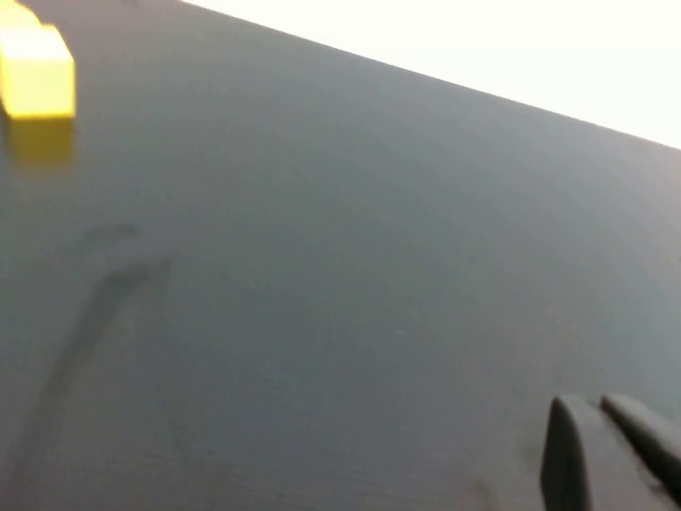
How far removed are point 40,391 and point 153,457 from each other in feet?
0.177

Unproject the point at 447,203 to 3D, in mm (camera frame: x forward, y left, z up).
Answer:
(447, -80, 41)

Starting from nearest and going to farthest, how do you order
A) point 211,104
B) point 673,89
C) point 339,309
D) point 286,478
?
point 286,478 < point 339,309 < point 211,104 < point 673,89

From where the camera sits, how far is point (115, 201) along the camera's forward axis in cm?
35.5

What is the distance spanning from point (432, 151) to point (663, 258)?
0.185m

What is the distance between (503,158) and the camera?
51.7 cm

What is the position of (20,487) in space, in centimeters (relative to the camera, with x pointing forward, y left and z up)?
(23.1, 11.1, -8.0)

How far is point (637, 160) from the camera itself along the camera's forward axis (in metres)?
0.593

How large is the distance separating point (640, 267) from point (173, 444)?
347 millimetres

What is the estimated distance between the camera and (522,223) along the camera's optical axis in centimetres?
45.6

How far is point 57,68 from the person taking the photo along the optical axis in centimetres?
36.5

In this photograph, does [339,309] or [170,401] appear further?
[339,309]

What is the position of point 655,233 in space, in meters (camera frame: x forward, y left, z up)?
(0.496, -0.248, 0.023)

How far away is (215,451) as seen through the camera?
261 millimetres

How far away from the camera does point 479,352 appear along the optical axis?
34.6cm

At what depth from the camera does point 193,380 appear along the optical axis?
283 millimetres

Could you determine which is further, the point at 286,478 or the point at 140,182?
the point at 140,182

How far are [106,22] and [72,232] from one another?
0.235 meters

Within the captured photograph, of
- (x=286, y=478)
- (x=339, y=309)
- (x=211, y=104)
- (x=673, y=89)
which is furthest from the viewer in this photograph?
(x=673, y=89)

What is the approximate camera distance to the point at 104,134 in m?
0.396

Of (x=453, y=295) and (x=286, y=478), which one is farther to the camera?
(x=453, y=295)

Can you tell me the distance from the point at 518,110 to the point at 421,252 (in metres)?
0.259

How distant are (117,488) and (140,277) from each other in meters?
0.112
